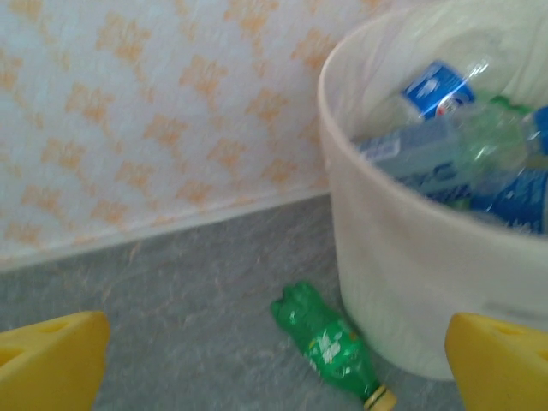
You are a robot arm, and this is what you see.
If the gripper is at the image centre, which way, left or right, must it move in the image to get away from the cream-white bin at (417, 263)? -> left
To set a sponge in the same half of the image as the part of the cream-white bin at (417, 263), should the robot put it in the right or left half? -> right
